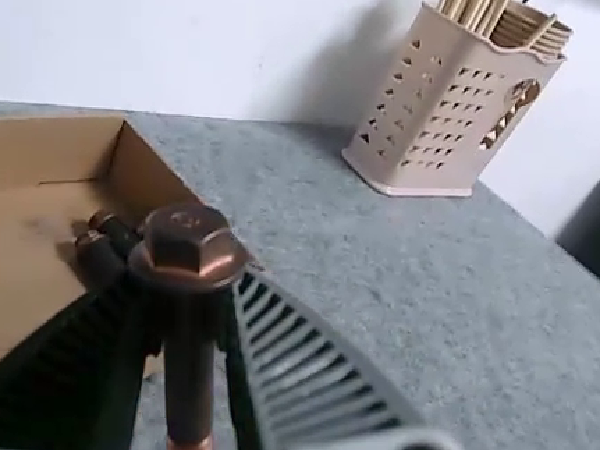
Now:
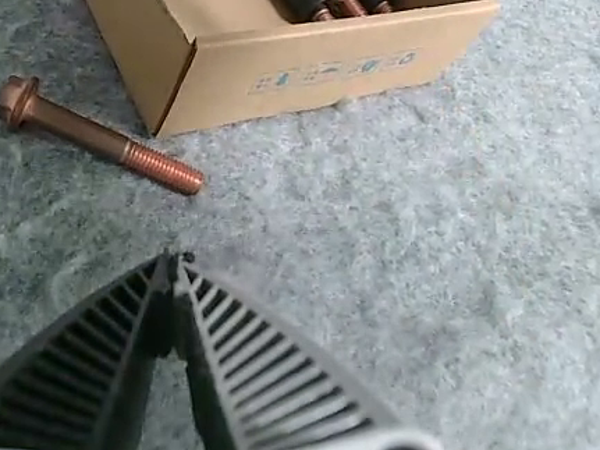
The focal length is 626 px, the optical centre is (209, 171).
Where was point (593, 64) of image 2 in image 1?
[375, 300]
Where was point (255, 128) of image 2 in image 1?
hidden
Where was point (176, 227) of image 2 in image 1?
out of view
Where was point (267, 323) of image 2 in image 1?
on the gripper
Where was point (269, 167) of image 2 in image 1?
out of view
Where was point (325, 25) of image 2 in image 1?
hidden
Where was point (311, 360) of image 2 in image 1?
on the gripper
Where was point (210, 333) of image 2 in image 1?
on the gripper
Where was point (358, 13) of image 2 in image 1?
hidden
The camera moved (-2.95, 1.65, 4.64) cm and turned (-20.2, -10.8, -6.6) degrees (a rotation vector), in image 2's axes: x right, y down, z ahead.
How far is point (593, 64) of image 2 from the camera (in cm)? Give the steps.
Match in image 1: (375, 300)
Lens distortion: small
Without the rotation = (375, 300) rotated by (20.2, 10.8, 6.6) degrees = (502, 104)
Disparity in x = 502 - 593 = -91 px
Pixels from centre = 502 - 209 = 293 px
Depth = (focal length * move right - pixels from centre * move ahead) / disparity = (626 * (-2.95) - 293 * 4.64) / (-91) = (-1846.7 - 1359.52) / (-91) = -3206.22 / (-91) = 35.2 cm
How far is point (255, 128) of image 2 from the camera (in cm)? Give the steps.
Match in image 1: hidden, so can't triangulate
Depth ~ 25.1 cm
